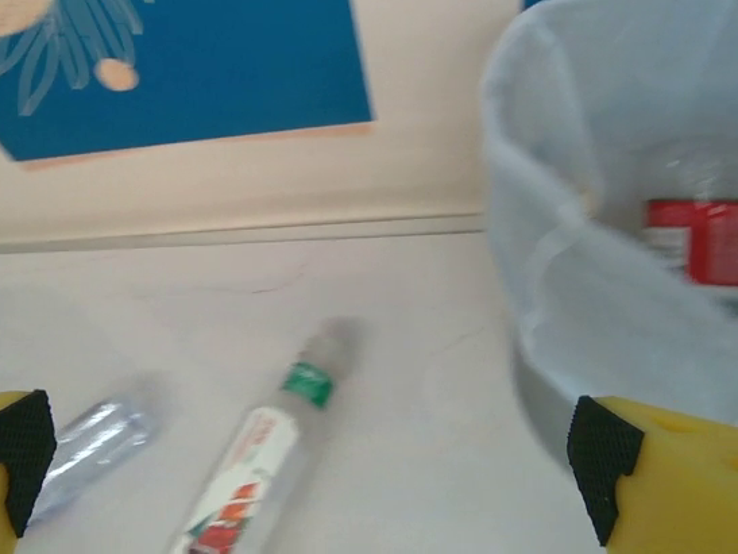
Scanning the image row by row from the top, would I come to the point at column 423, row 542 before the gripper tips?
No.
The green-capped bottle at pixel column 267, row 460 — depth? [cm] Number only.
38.2
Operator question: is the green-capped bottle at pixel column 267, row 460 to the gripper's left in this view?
Yes.
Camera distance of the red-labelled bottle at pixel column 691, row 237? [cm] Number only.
33.0
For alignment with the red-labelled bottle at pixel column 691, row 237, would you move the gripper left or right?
right
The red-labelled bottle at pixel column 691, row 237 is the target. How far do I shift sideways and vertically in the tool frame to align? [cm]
right 24.1, down 8.0
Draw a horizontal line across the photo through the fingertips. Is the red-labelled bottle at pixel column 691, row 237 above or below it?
Above.
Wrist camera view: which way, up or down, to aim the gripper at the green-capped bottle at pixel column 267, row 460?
down
